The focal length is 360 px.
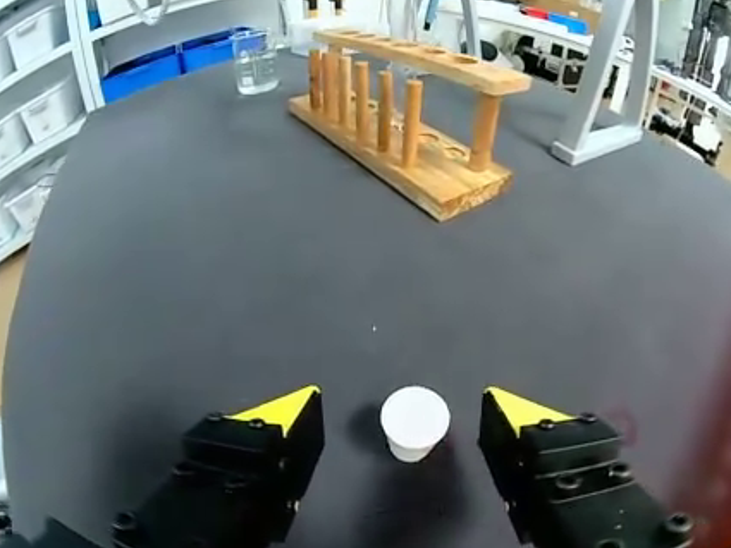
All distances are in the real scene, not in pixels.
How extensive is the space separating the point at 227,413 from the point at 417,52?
0.784 feet

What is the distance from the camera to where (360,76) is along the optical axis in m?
0.235

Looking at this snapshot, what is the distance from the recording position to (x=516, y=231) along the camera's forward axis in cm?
20.7

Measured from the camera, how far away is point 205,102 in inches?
16.82

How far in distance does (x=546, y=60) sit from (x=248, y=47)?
325.3 centimetres

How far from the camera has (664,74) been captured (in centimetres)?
100.0

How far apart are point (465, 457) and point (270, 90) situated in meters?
0.476

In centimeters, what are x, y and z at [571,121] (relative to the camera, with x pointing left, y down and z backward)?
(-17.5, -13.2, -25.5)

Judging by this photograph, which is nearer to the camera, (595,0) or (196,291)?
(196,291)

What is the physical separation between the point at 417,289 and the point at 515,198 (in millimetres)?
111

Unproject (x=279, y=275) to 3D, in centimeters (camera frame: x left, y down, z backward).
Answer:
(4.6, 0.1, -19.0)

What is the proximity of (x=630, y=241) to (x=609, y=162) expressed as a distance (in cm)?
12.5

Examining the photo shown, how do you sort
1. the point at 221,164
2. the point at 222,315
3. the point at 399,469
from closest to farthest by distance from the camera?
1. the point at 399,469
2. the point at 222,315
3. the point at 221,164

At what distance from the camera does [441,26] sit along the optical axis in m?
2.419

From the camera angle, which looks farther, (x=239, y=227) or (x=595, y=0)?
(x=595, y=0)

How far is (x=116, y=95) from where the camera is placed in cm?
126.0

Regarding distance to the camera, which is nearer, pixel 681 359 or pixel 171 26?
pixel 681 359

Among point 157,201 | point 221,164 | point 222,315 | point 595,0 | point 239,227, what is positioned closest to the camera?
point 222,315

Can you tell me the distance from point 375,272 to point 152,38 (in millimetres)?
2382

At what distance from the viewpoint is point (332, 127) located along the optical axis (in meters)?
0.290

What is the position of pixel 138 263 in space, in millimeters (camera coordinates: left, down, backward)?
(149, -5, -203)

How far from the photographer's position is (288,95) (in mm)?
411

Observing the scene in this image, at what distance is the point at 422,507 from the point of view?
107 millimetres
